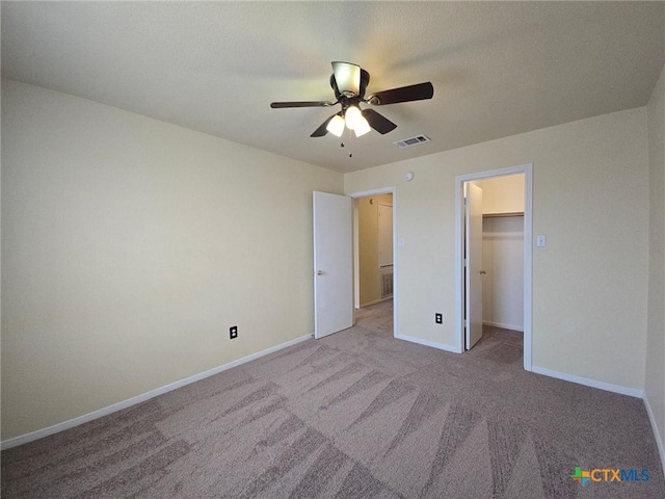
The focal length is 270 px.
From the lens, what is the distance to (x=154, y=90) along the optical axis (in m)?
1.88

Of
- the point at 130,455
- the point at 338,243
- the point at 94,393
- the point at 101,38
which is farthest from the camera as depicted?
the point at 338,243

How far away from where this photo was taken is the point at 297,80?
5.76 ft

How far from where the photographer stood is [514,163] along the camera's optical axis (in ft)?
8.94

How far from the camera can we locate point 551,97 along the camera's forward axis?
6.48 feet

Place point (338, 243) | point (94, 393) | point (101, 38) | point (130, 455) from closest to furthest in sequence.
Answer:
1. point (101, 38)
2. point (130, 455)
3. point (94, 393)
4. point (338, 243)

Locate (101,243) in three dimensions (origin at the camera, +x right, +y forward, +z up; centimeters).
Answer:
(-178, 205, 4)

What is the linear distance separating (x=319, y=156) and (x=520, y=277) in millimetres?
3314

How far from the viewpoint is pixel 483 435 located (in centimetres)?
180

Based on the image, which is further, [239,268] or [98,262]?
[239,268]

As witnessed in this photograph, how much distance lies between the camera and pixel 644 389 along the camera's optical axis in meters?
2.15

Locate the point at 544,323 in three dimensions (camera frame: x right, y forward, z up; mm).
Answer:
(2074, 2600, -725)

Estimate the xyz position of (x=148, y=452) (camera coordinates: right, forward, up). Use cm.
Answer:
(-119, 171, -131)

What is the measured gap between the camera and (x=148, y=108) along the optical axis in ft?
6.96

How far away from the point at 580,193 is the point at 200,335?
3781 mm

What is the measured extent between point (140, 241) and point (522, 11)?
9.49ft

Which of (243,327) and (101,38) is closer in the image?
(101,38)

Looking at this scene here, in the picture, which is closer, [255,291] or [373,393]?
[373,393]

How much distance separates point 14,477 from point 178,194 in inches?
81.8

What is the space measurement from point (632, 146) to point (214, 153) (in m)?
3.69

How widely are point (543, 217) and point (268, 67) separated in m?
2.74

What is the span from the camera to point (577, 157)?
241 centimetres

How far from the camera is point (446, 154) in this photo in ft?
10.4
